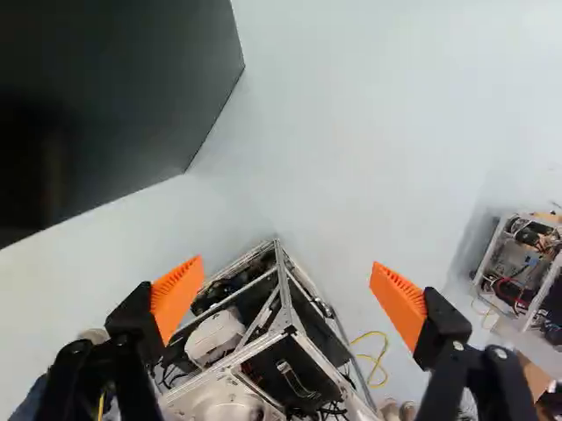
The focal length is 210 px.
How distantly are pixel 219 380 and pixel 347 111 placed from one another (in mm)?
1004

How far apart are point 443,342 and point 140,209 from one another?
1.025 meters

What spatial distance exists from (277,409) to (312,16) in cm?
126.3

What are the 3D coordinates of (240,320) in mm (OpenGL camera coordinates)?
(-157, -320, -680)

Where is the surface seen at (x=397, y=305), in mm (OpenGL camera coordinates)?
(72, -56, -140)

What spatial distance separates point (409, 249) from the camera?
1175mm

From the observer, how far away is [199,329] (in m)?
0.650

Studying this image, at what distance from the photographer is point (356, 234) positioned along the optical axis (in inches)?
42.89

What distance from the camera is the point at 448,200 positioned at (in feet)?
3.578

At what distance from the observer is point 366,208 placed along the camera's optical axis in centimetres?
104.5

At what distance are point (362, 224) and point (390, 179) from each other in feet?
0.829

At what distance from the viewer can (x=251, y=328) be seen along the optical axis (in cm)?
53.1

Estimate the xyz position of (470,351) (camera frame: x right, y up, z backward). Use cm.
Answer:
(9.2, -6.6, -10.5)

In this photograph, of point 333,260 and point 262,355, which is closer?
point 262,355

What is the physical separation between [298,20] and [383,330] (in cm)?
168.5

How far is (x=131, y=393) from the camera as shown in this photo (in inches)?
3.19

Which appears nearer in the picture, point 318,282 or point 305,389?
point 305,389

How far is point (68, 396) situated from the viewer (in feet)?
0.253

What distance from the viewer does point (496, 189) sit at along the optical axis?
1.103 meters

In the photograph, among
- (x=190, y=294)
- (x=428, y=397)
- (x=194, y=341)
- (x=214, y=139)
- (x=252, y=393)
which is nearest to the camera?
(x=428, y=397)

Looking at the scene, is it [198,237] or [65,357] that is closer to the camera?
[65,357]

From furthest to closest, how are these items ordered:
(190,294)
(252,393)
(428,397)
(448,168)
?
(448,168), (252,393), (190,294), (428,397)

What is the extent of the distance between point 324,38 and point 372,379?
212.1 cm
